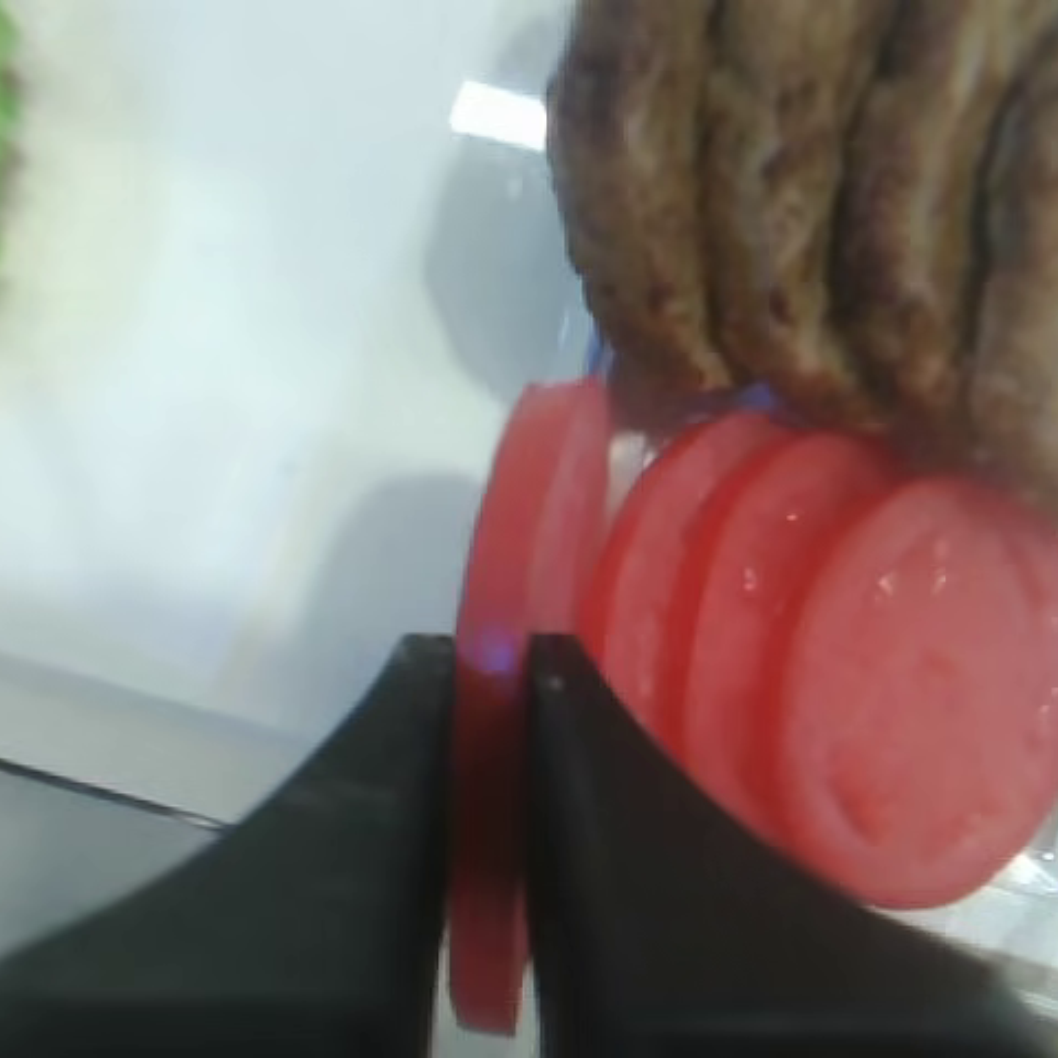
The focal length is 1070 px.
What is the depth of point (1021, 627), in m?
0.20
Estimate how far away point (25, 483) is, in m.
0.24
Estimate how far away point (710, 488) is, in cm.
18.2
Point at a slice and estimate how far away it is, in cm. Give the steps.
Pixel: (935, 655)
Opposite edges: (922, 904), (942, 479)
Apparent size = √((942 - 922)² + (904 - 479)²) = 425 px
True size ≈ 7.8 cm
Depth = focal length × true size / apparent size = 1070 × 7.8 / 425 = 19.6 cm
